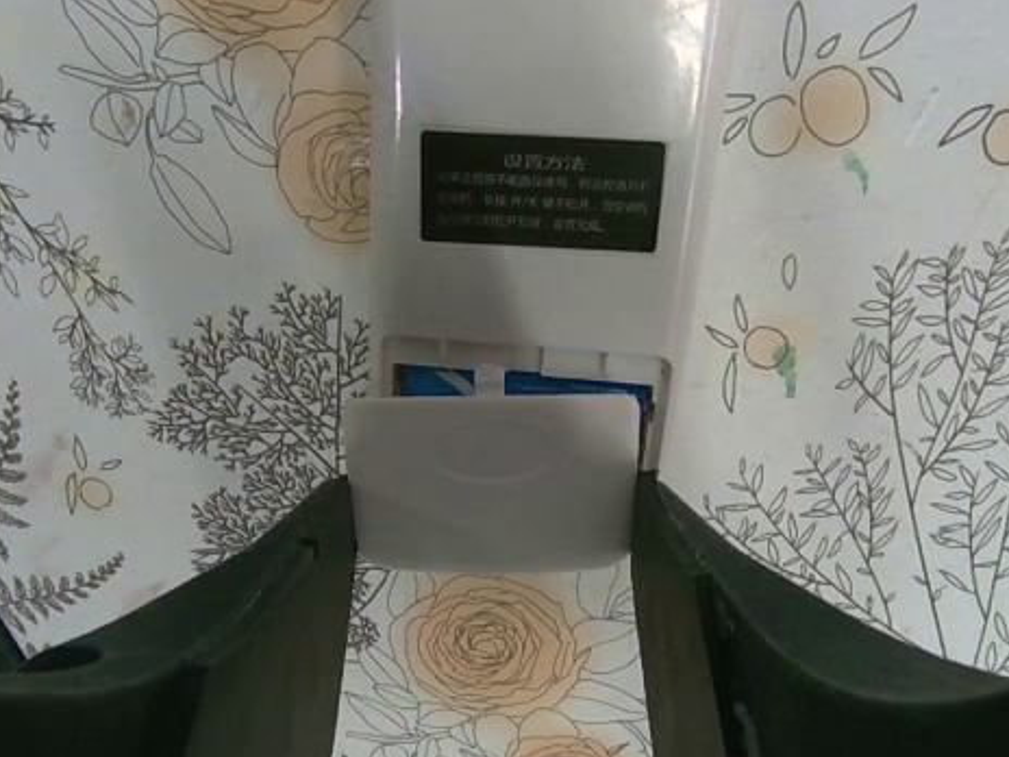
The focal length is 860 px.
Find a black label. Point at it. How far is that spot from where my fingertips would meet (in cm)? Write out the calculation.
Where the fingertips would meet: pixel (497, 500), depth ≈ 14.9 cm
Black label: pixel (583, 194), depth ≈ 13.1 cm
Ahead = object depth - fingertip depth = 13.1 - 14.9 = -1.8 cm
Right of the fingertips ≈ 1.3 cm
Down from the fingertips ≈ -4.9 cm
Total distance = √(ahead² + right² + down²) = √((-1.8)² + 1.3² + (-4.9)²) = 5.4 cm
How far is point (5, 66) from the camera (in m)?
0.147
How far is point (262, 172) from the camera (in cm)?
15.1
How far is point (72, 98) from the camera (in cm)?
14.8
